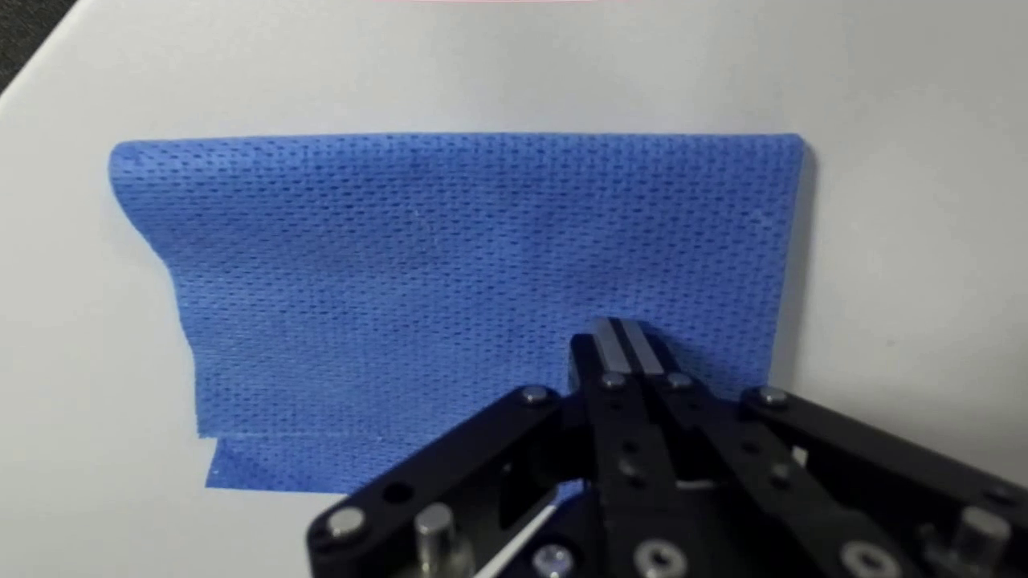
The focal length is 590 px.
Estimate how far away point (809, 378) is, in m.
0.195
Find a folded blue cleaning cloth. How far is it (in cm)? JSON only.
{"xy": [401, 298], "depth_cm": 18.0}
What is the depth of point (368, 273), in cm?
17.7
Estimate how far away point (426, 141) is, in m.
0.159
